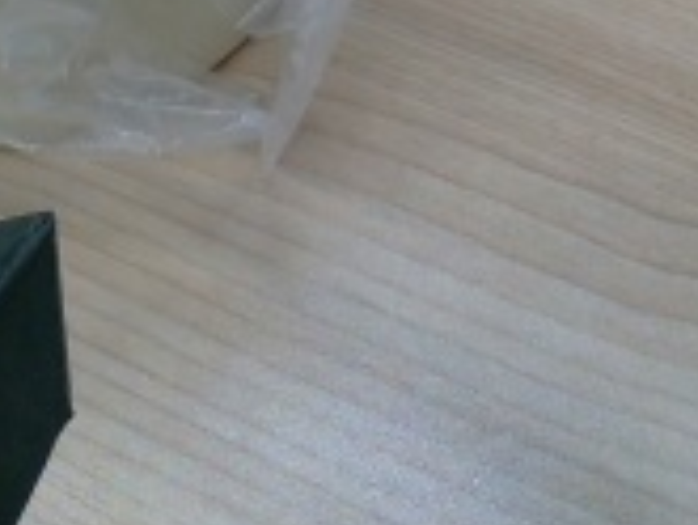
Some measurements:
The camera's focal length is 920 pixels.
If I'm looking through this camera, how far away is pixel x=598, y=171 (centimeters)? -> Approximately 17.0 centimeters.
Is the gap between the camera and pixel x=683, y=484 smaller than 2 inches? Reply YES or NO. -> NO
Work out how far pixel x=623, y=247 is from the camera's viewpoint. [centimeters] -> Roughly 16.3 centimeters.
